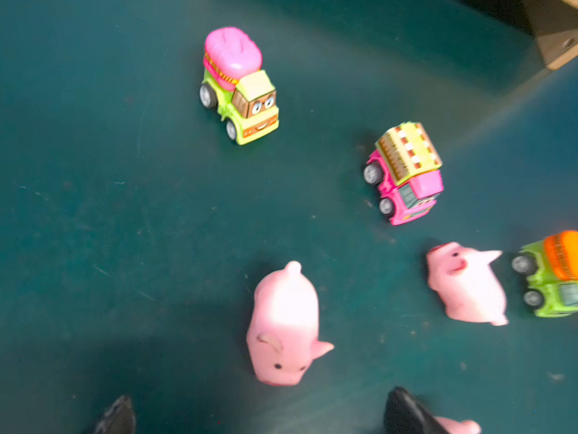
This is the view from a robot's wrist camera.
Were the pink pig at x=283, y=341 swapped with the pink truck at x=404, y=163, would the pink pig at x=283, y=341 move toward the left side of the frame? no
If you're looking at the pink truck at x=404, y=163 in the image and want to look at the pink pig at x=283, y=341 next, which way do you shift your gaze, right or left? left
